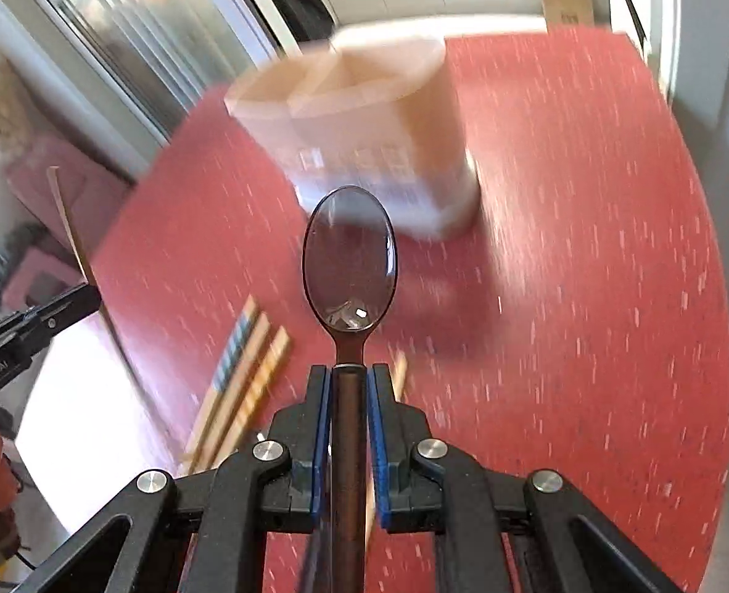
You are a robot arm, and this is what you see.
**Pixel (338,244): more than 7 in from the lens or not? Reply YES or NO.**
NO.

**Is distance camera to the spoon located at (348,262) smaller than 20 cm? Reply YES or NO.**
YES.

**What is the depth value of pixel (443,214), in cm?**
27.1 cm.

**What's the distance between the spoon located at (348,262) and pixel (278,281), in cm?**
20.1 cm.

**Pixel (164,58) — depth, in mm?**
695 mm.

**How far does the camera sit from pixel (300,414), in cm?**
9.4 cm.

